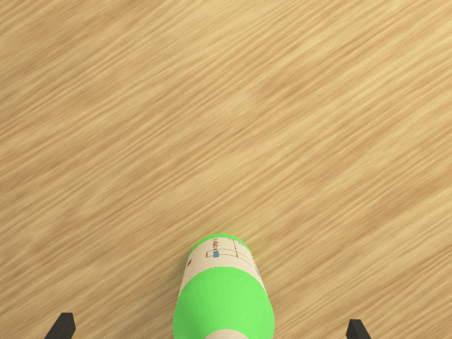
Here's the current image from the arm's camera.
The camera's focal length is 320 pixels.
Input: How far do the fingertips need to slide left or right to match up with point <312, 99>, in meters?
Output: Right 0.084 m.
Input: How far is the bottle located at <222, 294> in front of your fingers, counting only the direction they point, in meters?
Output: ~0.044 m.
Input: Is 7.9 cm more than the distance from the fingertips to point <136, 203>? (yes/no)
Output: No.
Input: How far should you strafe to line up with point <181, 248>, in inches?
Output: Left 1.3 in.
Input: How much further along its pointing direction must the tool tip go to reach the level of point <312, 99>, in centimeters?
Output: ~19.6 cm.
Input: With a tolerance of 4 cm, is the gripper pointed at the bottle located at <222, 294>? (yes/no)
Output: Yes.
